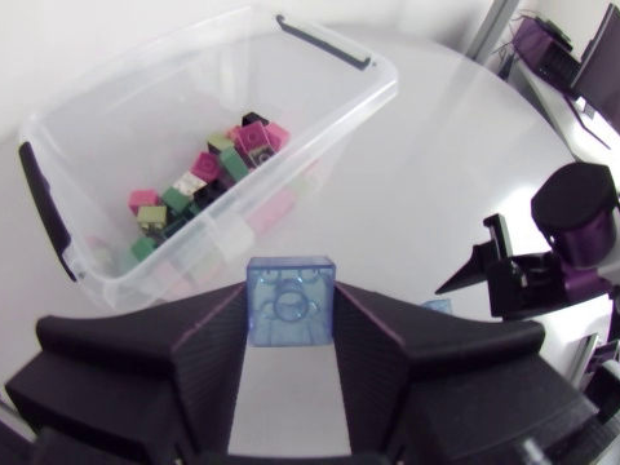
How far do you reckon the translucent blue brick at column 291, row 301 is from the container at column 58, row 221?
Roughly 12.5 cm.
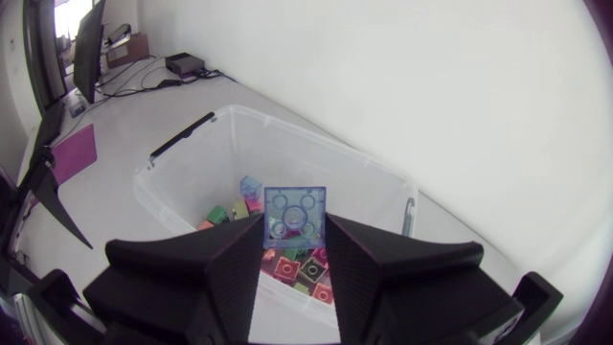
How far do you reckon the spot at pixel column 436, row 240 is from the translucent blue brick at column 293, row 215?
Roughly 42.7 cm.
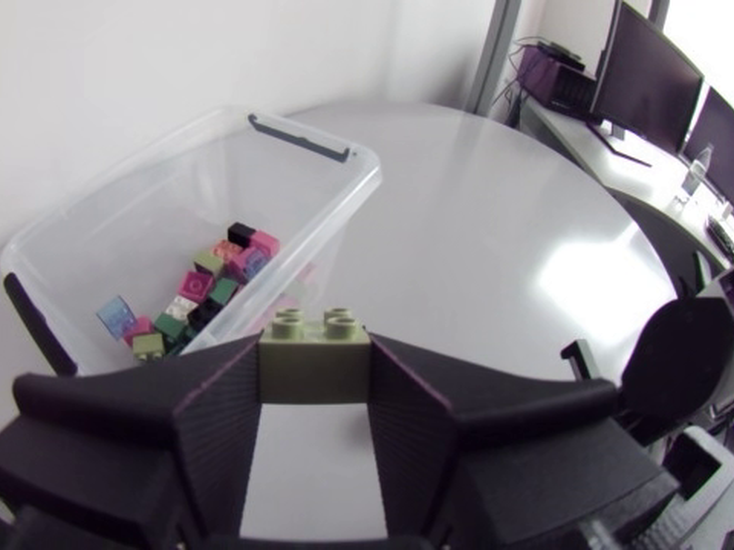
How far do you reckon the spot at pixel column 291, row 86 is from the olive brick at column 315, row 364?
Roughly 70.4 cm.
